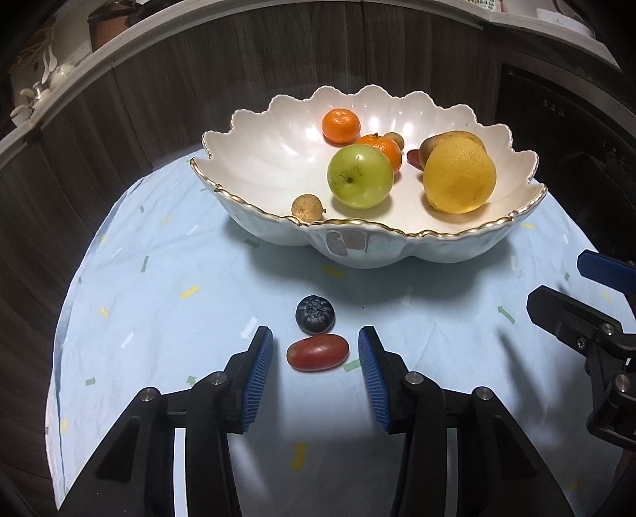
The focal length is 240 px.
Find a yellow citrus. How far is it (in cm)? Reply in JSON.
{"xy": [459, 177], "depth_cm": 13.4}
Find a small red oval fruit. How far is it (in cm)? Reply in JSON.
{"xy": [318, 352], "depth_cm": 11.2}
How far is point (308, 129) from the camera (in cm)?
25.6
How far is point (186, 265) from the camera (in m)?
0.169
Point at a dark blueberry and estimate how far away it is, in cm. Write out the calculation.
Location: (315, 314)
Edge pixels: (295, 318), (334, 311)
Size in the image = sqrt((334 - 295)^2 + (318 - 311)^2) = 40 px
Actual size: about 2.1 cm
Distance = focal length * actual size / size in the image = 240 * 2.1 / 40 = 12.6 cm
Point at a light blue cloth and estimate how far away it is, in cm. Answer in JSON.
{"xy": [159, 278], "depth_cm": 16.3}
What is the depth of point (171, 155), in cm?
50.6
